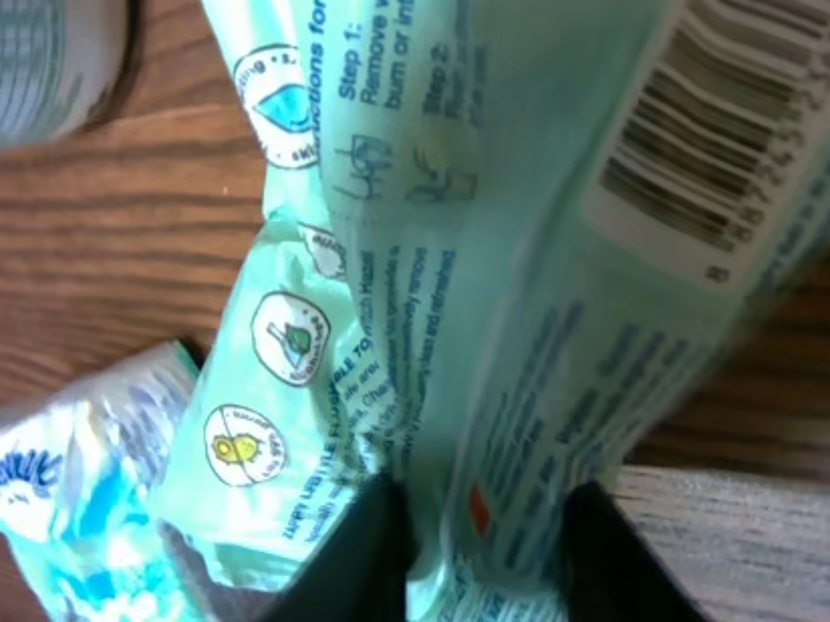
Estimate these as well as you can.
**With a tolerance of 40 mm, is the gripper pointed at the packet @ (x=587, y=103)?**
Nope.

